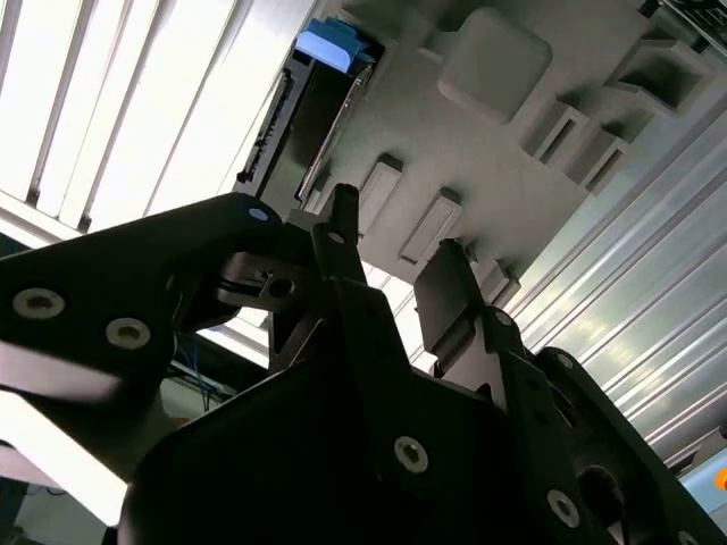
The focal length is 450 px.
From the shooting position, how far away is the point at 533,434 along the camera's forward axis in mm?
80

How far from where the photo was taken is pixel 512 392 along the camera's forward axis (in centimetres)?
8.9

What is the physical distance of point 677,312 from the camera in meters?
0.346

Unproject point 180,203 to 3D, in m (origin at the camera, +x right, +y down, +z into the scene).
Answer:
(-0.133, -0.048, 0.327)

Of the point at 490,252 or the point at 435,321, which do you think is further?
the point at 490,252

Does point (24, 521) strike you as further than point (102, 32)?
Yes

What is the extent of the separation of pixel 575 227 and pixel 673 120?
86mm

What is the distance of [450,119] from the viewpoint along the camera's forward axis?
0.924 ft

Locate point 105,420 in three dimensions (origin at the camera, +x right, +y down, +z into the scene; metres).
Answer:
(-0.038, 0.022, 0.065)

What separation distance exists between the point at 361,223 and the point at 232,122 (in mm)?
109

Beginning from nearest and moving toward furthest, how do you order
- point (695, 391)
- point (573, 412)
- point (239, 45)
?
point (573, 412) < point (239, 45) < point (695, 391)

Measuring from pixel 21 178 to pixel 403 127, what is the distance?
0.278 m

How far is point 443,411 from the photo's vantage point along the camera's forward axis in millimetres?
83

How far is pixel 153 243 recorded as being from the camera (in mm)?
86

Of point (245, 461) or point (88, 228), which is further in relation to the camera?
point (88, 228)

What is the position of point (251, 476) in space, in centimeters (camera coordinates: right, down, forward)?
(-1.5, 2.8, 6.0)

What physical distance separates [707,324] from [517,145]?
0.720ft

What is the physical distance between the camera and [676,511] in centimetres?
8.5

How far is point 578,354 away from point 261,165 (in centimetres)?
32.3

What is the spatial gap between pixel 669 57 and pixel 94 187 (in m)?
0.374

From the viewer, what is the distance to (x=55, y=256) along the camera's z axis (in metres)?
0.073

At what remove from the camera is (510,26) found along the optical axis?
0.137 metres

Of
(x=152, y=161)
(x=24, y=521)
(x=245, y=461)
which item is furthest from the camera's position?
(x=24, y=521)
